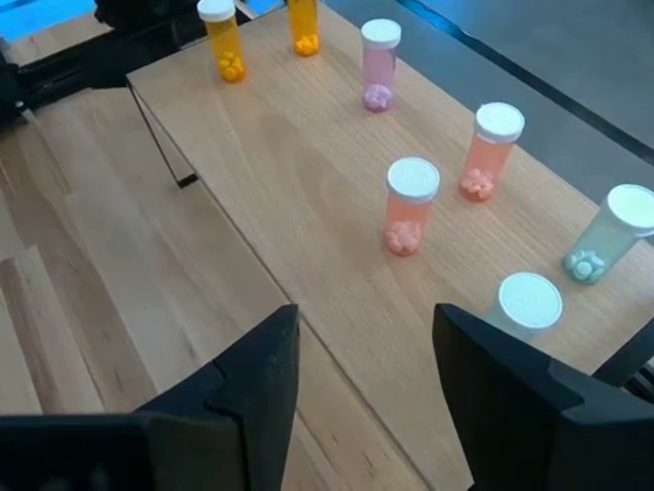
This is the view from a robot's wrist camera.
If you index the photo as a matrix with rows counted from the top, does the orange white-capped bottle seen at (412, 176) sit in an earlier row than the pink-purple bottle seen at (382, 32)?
no
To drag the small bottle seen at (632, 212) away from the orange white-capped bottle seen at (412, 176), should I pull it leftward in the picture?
no
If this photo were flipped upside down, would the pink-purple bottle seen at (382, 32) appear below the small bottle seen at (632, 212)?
yes
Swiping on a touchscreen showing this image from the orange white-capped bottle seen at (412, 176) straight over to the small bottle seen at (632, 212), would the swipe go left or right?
right
